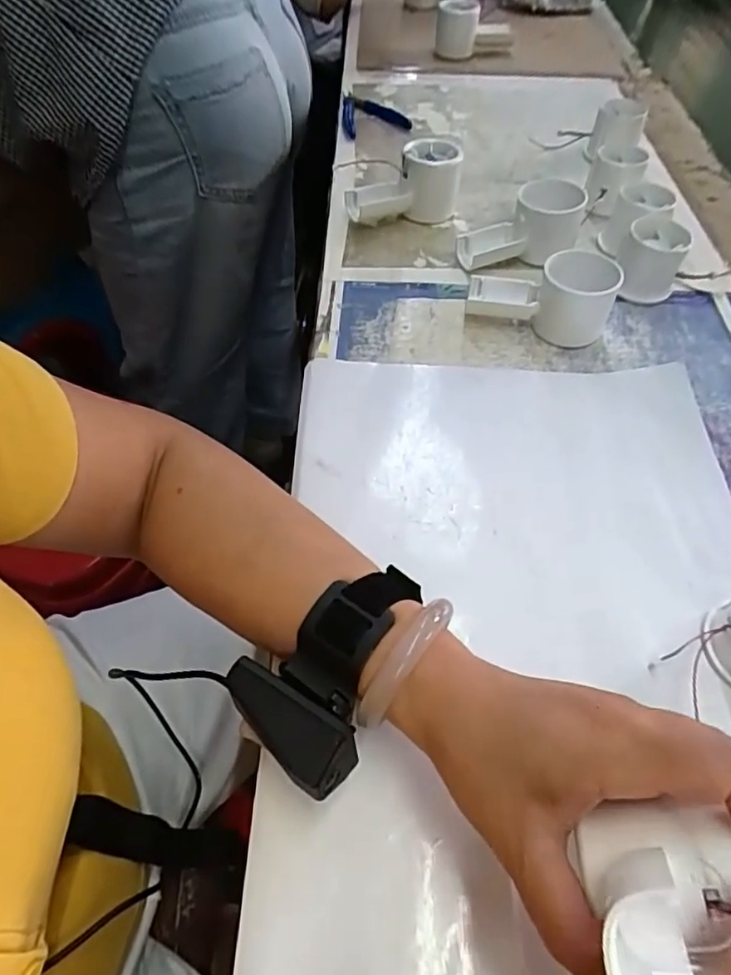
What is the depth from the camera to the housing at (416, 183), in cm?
56.7
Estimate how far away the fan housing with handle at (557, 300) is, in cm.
47.7
